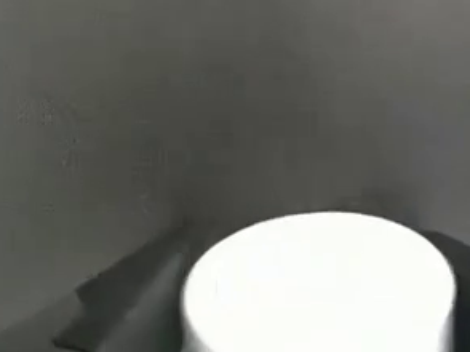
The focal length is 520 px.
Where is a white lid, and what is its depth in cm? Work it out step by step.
Location: (317, 301)
Edge pixels: (186, 327), (450, 327)
Size in the image = 450 - 186 = 264 px
True size ≈ 4.0 cm
Distance from the camera = focal length · true size / size in the image = 520 · 4.0 / 264 = 7.9 cm
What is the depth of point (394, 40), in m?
0.100
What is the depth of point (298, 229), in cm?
9.4
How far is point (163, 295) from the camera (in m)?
0.081
